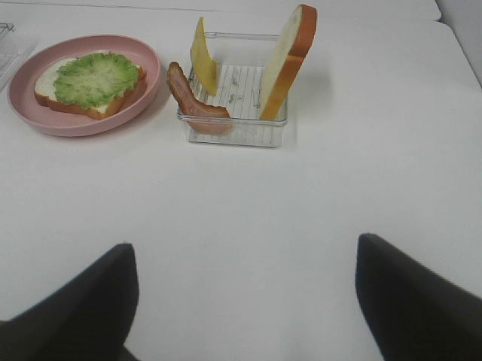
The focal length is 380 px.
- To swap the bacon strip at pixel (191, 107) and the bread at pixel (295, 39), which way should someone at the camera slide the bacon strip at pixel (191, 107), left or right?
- Right.
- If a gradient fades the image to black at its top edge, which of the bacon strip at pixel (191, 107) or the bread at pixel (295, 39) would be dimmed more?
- The bread.
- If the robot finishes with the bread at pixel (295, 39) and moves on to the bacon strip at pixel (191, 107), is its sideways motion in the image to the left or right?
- Left.
